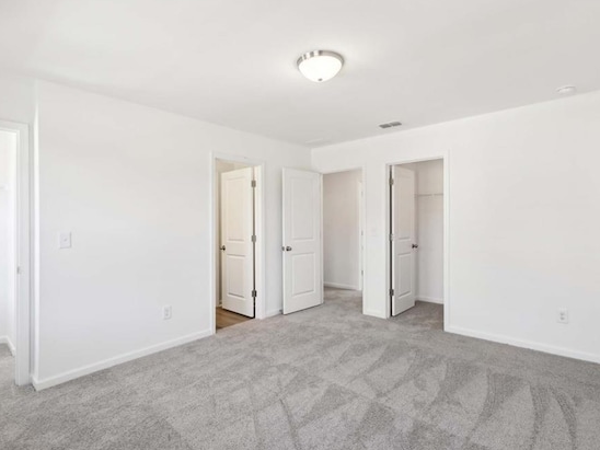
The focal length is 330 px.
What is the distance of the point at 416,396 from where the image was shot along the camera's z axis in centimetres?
244

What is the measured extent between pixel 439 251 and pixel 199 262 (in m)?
3.64

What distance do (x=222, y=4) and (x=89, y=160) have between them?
188 cm

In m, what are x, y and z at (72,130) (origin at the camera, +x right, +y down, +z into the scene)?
(-1.90, -0.79, 2.72)

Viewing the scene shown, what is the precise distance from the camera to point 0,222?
3494 millimetres

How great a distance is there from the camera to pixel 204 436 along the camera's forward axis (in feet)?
6.52

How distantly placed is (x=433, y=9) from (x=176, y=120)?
2575 mm

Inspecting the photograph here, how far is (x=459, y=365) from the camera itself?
2.98 meters

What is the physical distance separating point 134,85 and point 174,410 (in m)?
2.51

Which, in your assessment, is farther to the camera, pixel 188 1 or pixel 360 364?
pixel 360 364

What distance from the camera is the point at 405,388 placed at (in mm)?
2565

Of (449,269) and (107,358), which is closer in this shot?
(107,358)

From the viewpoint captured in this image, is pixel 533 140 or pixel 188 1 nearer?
pixel 188 1

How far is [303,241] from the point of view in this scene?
4.83m

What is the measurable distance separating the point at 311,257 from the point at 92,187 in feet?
9.82

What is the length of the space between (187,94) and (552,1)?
2.56 m

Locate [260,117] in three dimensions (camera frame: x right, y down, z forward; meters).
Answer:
(-0.44, -1.16, 3.61)

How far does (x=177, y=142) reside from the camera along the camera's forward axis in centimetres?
344

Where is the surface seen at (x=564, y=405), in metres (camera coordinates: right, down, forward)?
(1.79, 1.22, 2.34)

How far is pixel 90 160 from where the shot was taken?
2816 millimetres

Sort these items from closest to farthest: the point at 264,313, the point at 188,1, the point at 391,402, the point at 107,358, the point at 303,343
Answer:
1. the point at 188,1
2. the point at 391,402
3. the point at 107,358
4. the point at 303,343
5. the point at 264,313

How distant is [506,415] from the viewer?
222cm

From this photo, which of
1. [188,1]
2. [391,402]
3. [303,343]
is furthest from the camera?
[303,343]
